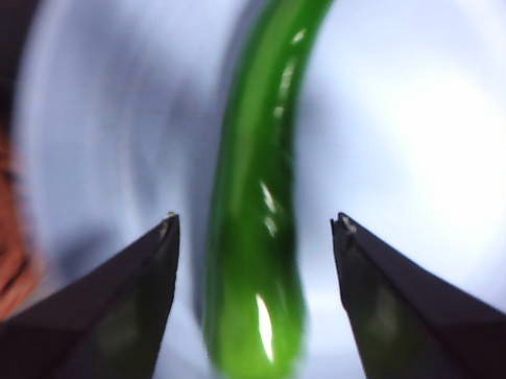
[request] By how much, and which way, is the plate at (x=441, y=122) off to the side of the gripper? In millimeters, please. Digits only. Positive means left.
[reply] -79
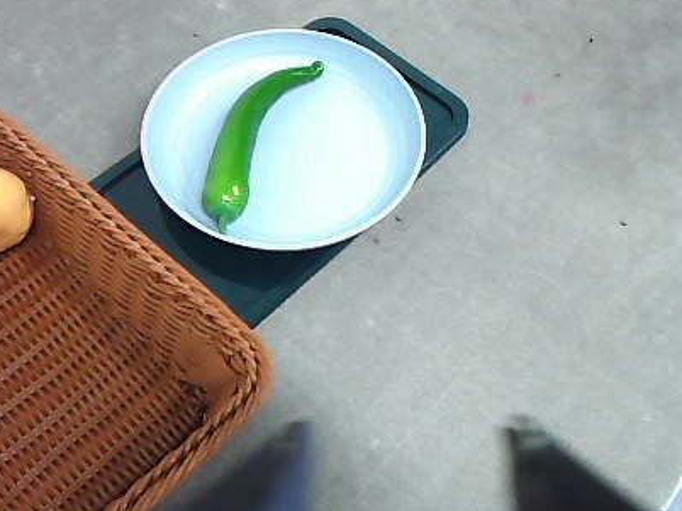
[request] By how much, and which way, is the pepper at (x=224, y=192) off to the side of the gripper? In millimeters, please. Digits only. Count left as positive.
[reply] 126
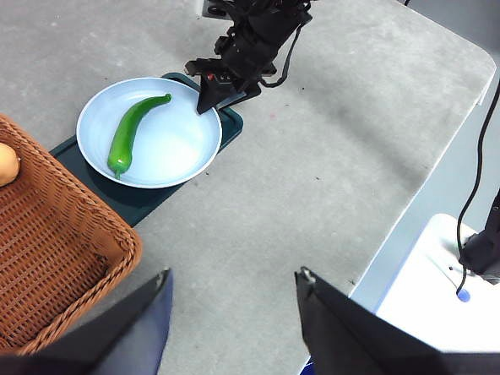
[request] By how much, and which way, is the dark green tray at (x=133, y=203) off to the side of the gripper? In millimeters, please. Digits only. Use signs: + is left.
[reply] 139
